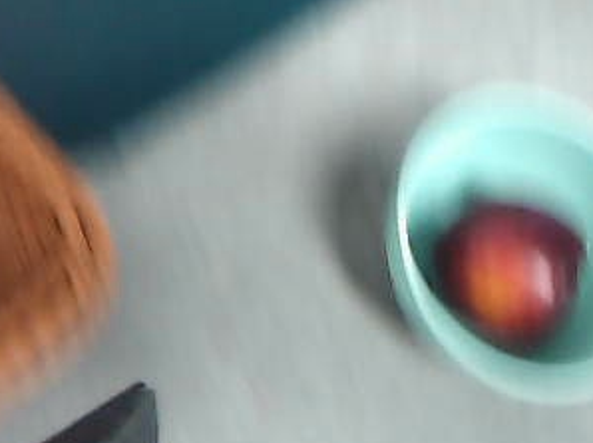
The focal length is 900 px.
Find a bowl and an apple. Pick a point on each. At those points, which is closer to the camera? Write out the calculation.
Bowl: at (500, 142), depth ≈ 40.0 cm
Apple: at (508, 261), depth ≈ 34.7 cm
Comparison: 34.7 < 40.0
Answer: apple
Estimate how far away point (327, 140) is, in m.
0.397
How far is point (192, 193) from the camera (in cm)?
36.5
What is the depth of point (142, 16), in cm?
37.9
